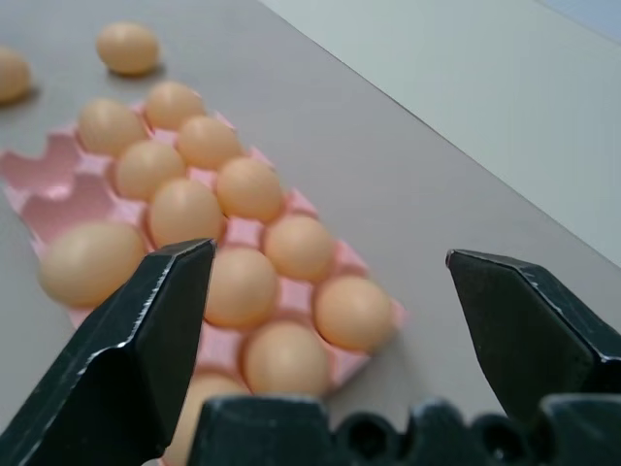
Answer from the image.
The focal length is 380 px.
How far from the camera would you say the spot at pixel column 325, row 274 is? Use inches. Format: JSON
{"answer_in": 8.4}

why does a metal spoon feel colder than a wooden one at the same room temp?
Metal conducts heat away from your hand faster than wood does.

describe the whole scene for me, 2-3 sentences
A pink egg tray holding light brown eggs sits on a plain grey surface, with a couple of empty cups at its left end. Two more eggs lie loose on the surface near the top left. The dark gripper jaws are open in the foreground, with the left one overlapping the view of the tray.

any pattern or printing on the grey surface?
No, it looks plain with no visible pattern or printing.

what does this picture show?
An open dark gripper over a grey surface with a pink tray of light brown eggs and two loose eggs beside it.

